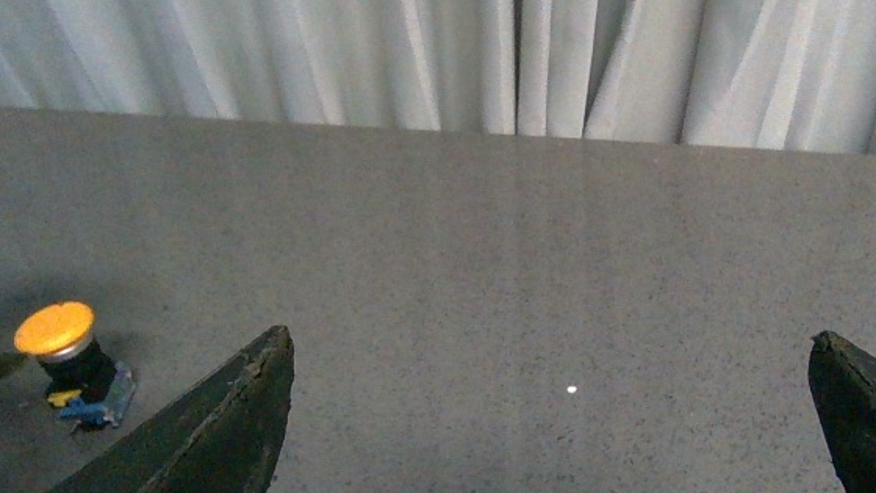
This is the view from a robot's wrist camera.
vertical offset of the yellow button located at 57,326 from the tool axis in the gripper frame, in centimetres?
Down: 16.0 centimetres.
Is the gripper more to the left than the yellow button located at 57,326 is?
No
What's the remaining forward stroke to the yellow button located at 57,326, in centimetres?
18.9 centimetres.
